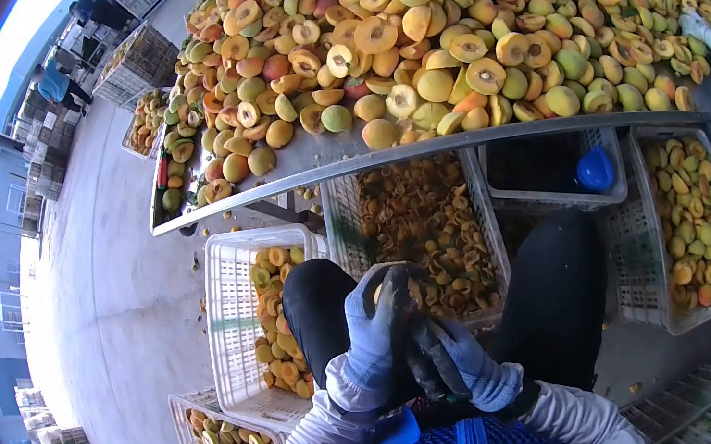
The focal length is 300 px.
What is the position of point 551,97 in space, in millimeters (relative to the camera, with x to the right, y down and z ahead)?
(310, -212, 374)

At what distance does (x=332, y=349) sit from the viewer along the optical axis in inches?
16.90

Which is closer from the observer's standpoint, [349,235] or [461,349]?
[461,349]

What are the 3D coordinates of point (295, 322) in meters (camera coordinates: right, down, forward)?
(-0.101, 0.158, 0.451)

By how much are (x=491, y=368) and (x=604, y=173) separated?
0.525 m

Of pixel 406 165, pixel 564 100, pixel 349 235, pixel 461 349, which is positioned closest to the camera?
pixel 461 349

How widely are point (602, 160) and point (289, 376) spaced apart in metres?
1.059

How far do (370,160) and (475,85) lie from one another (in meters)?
0.207

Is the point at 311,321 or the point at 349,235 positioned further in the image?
the point at 349,235

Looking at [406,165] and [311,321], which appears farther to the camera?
[406,165]

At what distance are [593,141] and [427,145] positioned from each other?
1.839 feet

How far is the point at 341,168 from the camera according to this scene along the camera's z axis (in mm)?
477

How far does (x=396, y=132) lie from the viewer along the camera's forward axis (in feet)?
1.637

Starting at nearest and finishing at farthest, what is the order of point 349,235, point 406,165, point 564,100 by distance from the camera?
point 564,100 → point 349,235 → point 406,165

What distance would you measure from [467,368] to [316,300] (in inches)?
10.64

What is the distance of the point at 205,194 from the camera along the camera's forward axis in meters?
0.594

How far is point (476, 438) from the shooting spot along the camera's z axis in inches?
7.74

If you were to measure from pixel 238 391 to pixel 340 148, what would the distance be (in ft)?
2.579

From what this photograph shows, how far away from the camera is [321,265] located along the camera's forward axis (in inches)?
18.84

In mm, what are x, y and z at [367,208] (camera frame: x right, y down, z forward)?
(35, -41, 880)

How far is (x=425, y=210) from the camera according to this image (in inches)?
31.35

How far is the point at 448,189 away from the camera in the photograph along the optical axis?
812 millimetres

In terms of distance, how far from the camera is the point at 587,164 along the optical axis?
19.64 inches
